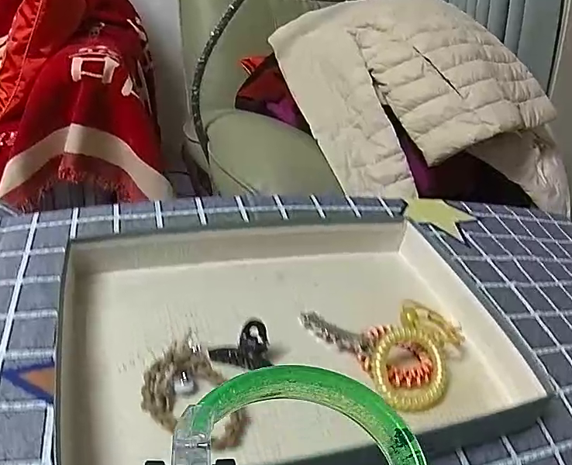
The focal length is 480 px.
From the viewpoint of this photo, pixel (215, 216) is 0.446 m away.
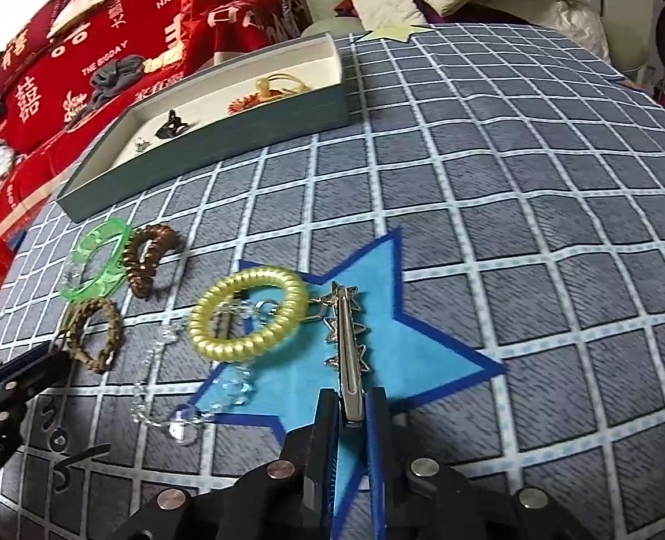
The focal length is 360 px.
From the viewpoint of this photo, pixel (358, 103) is 0.279 m away.
